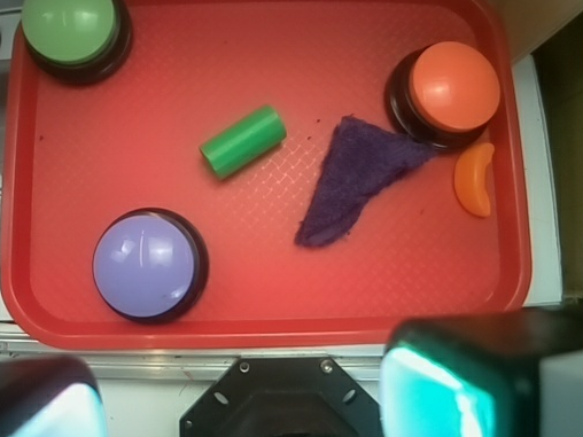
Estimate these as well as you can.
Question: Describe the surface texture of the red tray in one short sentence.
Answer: The red tray has a fine, raised crosshatched texture.

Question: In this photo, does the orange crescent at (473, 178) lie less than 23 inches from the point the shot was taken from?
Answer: Yes.

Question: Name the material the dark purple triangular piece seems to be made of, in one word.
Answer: Fabric

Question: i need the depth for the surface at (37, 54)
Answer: 11.6 inches.

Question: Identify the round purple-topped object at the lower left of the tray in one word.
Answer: Button

